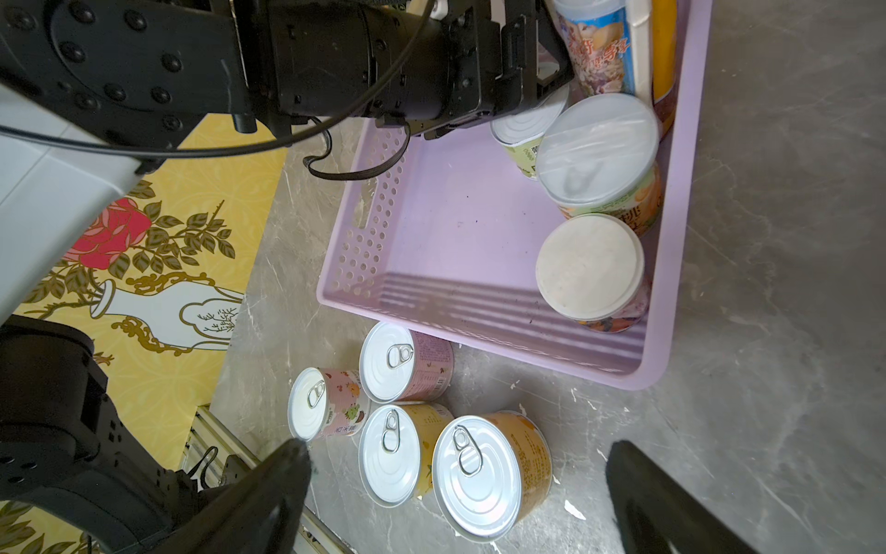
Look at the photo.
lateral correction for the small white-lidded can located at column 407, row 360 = Left
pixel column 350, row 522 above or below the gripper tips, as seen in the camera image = Below
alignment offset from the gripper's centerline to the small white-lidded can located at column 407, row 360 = Left: 0.043 m / down: 0.105 m
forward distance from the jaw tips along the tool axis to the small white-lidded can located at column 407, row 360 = 0.163 m
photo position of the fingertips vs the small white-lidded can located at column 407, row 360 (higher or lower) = Lower
